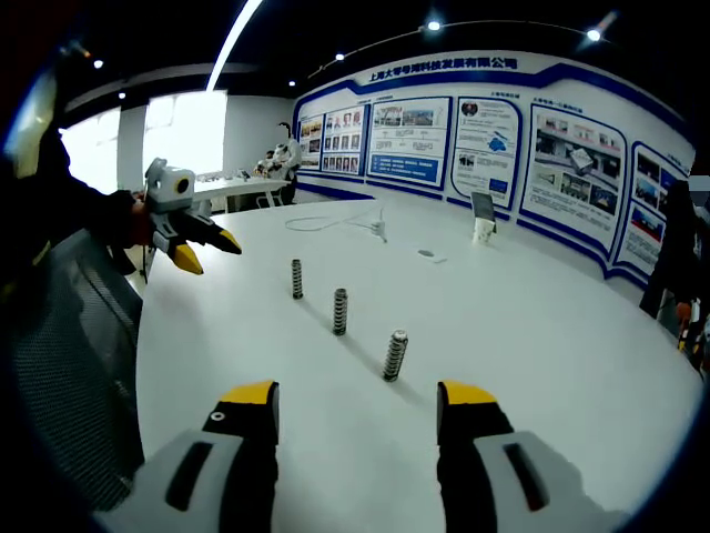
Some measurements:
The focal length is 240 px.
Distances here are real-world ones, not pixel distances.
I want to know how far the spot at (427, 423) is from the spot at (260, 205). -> 2.57 m
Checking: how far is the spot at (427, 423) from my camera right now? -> 0.17 m
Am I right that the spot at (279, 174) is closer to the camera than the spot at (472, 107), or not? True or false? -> False
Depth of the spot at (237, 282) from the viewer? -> 0.35 m
